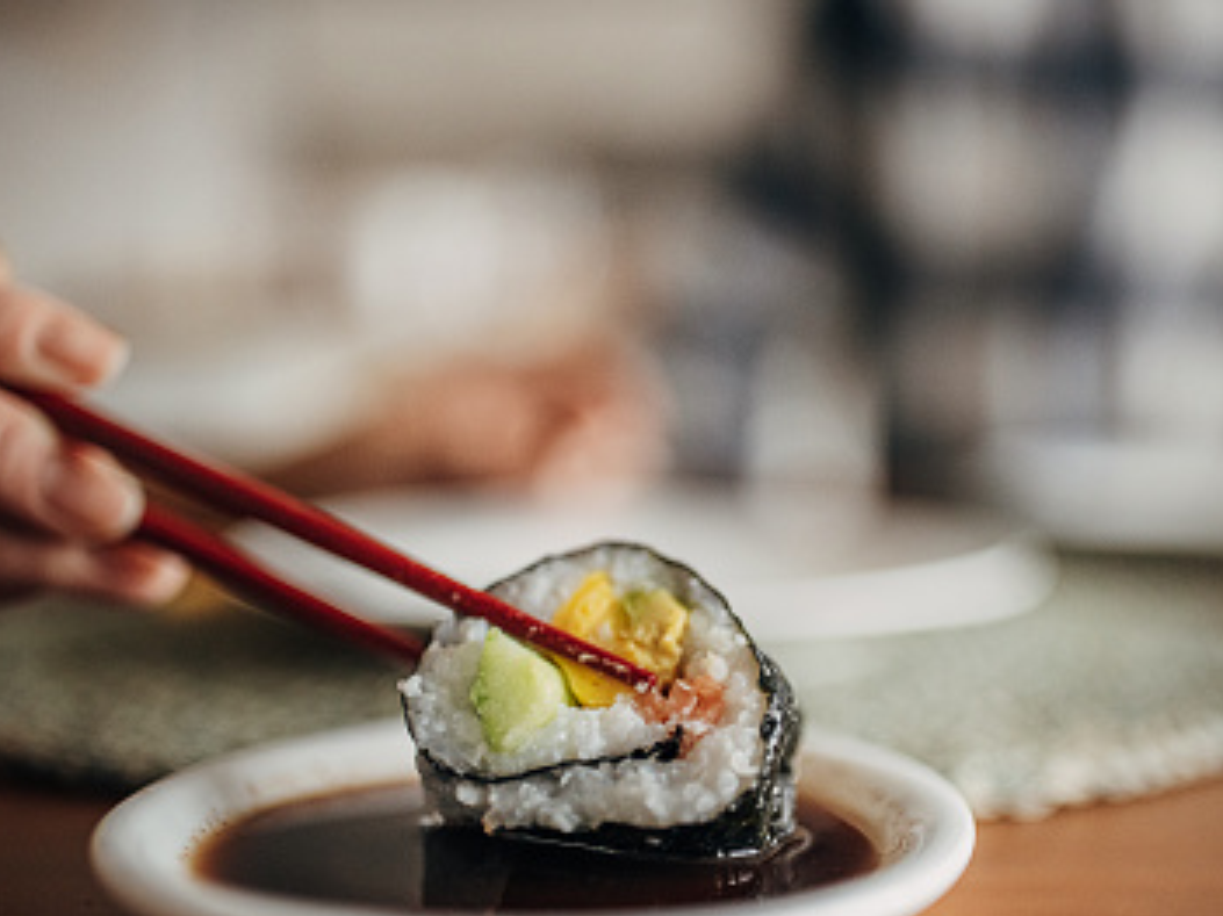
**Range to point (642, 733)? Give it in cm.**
23.2 centimetres

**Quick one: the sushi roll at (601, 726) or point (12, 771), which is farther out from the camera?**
point (12, 771)

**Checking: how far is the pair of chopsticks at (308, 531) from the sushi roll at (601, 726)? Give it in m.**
0.046 metres

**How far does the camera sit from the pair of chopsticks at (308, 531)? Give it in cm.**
24.6 centimetres

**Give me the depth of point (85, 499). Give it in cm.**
26.8 centimetres

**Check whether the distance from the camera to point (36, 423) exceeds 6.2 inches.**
yes

